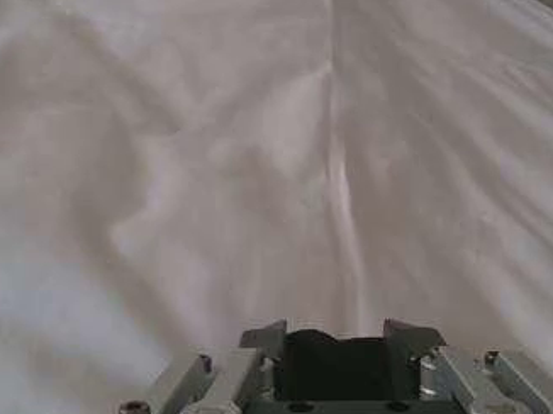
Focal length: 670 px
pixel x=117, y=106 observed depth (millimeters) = 350
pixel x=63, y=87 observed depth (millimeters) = 342
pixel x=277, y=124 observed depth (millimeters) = 388
